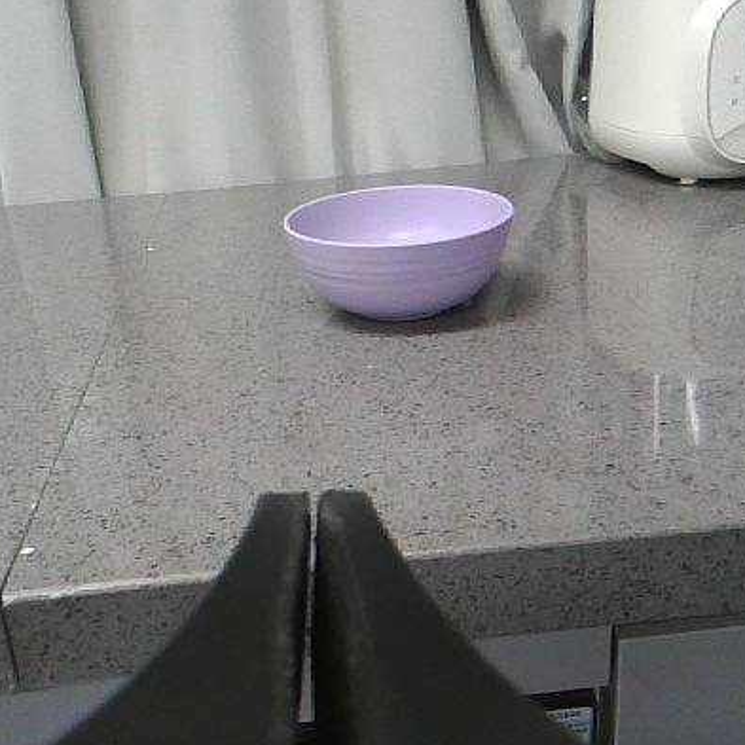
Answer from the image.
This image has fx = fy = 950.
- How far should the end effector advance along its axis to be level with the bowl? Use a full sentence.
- The remaining forward travel before the fingers are even with the bowl is 0.377 m.
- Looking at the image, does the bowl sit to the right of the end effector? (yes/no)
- Yes.
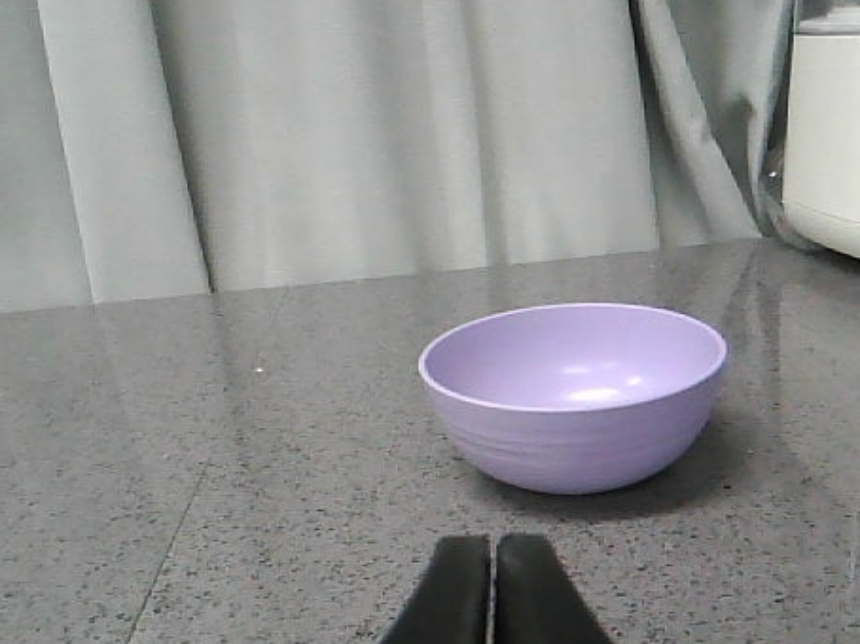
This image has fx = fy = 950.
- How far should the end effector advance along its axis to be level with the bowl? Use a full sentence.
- The remaining forward travel before the fingers are even with the bowl is 0.228 m.
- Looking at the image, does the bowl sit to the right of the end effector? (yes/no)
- Yes.
